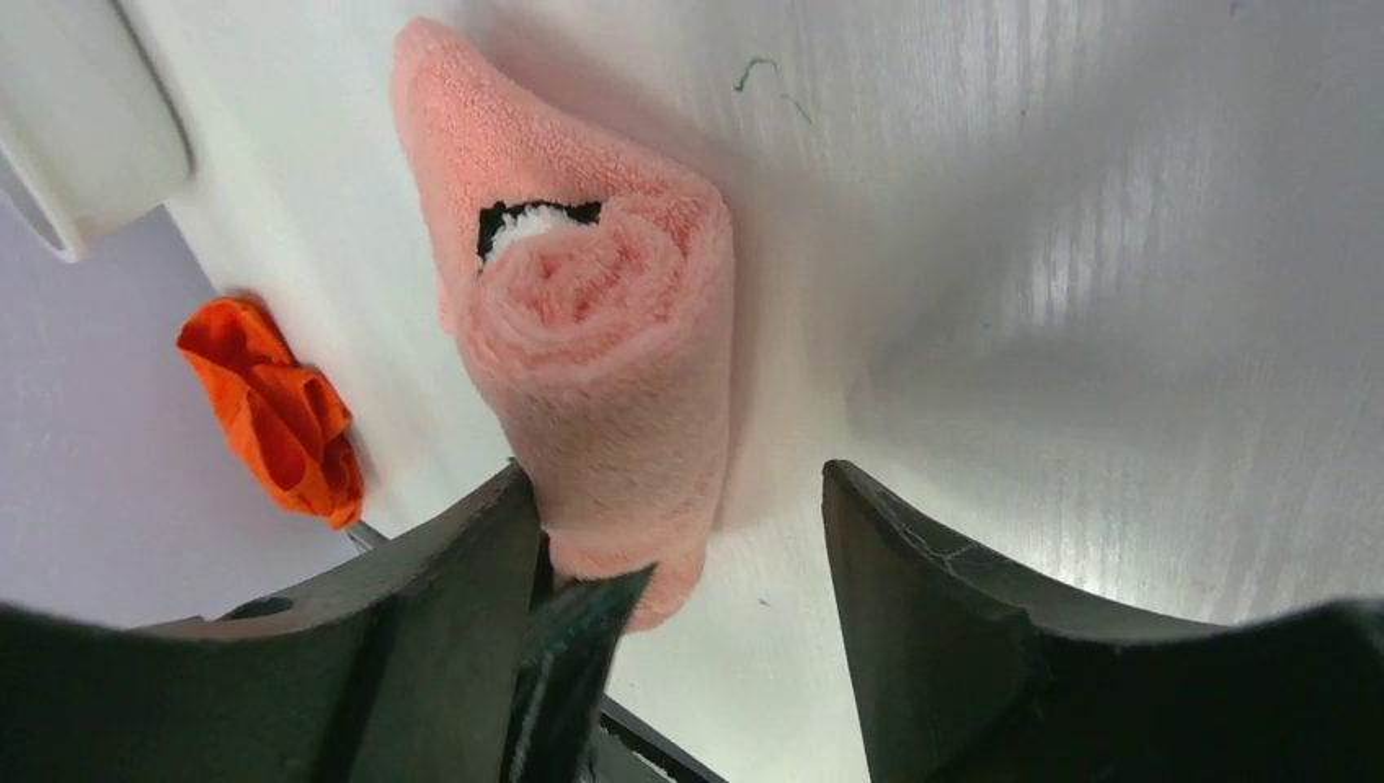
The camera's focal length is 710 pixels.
Which object has the greater depth, the red-orange towel seen at column 276, row 403 or the pink towel seen at column 578, row 229?
a) the pink towel b) the red-orange towel
b)
Exceeds 0.9in in width: the pink towel seen at column 578, row 229?
a) No b) Yes
b)
Determine the distance from the red-orange towel seen at column 276, row 403 to the pink towel seen at column 578, row 229.
a) 32in b) 18in c) 6in d) 11in
b)
